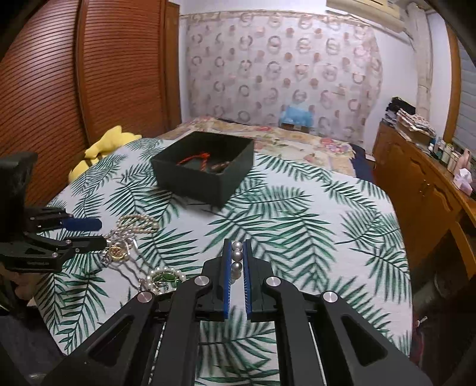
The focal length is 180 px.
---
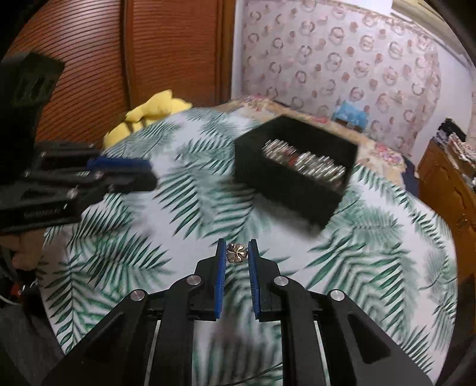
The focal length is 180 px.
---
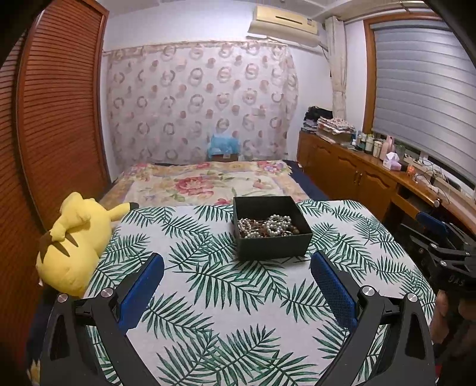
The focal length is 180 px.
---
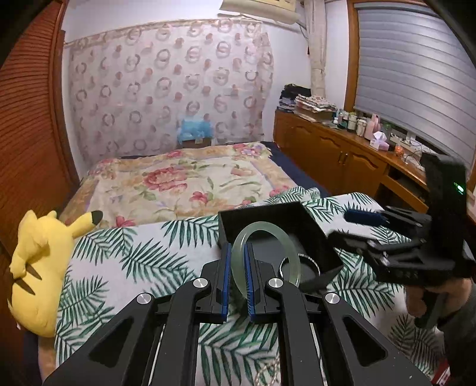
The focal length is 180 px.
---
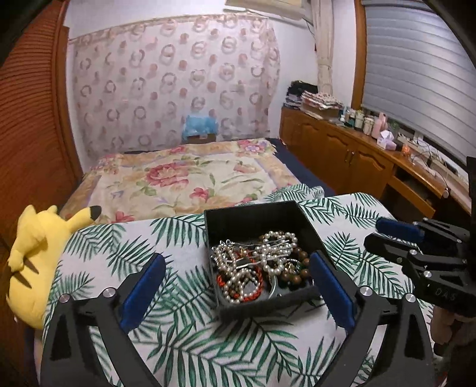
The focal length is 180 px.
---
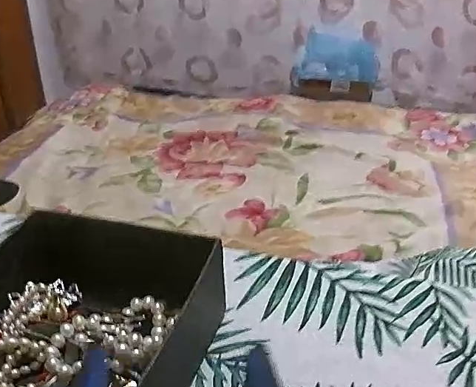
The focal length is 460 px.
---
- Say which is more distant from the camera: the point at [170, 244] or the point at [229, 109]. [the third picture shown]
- the point at [229, 109]
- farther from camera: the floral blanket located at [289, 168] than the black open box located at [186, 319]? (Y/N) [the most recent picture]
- Y
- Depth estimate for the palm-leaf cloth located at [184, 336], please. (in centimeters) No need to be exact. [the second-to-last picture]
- 15 cm
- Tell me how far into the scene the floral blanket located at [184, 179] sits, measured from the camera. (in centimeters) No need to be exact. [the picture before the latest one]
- 95 cm
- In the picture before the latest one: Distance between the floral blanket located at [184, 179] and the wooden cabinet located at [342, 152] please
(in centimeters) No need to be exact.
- 122 cm
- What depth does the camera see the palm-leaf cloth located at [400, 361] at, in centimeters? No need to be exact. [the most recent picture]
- 23 cm
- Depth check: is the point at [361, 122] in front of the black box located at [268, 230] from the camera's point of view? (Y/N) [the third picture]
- N
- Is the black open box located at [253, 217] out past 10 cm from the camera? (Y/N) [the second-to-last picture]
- Y
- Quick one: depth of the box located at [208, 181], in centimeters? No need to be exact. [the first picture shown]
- 23 cm
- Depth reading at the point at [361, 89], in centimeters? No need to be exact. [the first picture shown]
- 135 cm
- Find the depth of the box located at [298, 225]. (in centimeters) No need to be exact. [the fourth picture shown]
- 27 cm
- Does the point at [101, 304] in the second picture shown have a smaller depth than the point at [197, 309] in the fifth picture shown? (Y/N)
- Y
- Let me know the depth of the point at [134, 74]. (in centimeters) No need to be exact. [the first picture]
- 85 cm
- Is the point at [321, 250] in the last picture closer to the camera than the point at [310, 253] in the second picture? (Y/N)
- N
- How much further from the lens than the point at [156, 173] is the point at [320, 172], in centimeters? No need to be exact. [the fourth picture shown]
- 53 cm
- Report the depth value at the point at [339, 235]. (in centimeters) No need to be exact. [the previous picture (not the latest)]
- 28 cm
